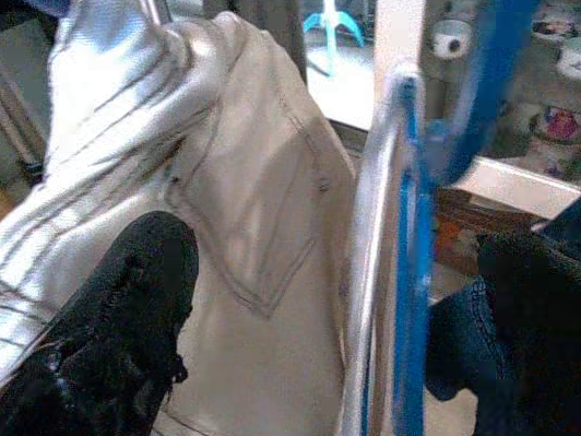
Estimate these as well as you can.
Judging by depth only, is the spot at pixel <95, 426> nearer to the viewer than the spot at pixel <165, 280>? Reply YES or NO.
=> YES.
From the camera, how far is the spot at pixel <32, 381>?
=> About 5.8 centimeters.
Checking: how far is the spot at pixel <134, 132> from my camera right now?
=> 12.7 centimeters or so.
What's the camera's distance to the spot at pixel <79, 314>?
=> Around 6.6 centimeters.
